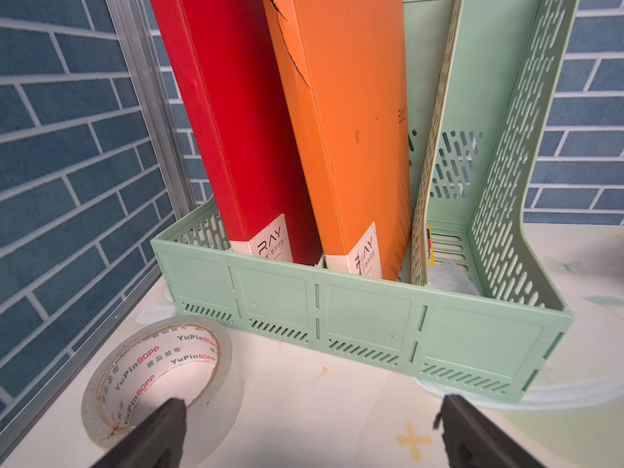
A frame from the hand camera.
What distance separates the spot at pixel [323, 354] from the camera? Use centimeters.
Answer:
The depth is 23.4 centimeters.
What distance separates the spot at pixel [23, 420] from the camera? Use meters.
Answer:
Roughly 0.228 meters from the viewpoint.
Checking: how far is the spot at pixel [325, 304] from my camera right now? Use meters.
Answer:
That's 0.213 meters.
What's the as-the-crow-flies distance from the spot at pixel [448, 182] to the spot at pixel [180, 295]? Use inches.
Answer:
Looks like 14.1 inches.
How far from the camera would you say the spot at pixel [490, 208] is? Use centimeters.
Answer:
Somewhere near 29.8 centimeters.
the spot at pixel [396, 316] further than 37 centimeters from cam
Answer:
No
